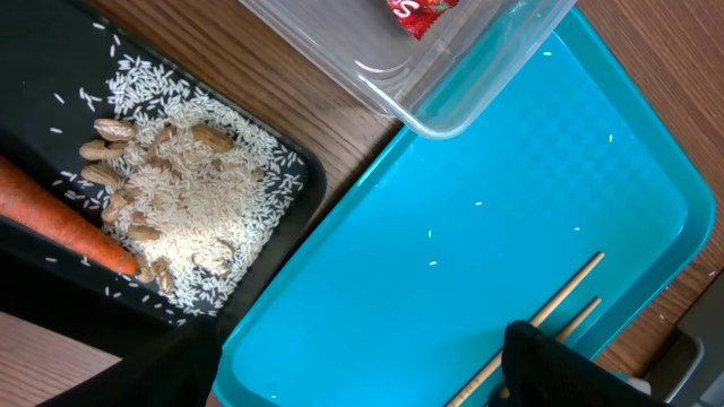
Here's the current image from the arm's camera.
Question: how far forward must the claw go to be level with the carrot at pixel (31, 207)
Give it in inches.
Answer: 5.1 inches

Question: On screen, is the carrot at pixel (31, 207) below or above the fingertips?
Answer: above

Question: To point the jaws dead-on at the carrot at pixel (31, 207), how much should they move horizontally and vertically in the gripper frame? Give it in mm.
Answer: 205 millimetres to the left, 28 millimetres down

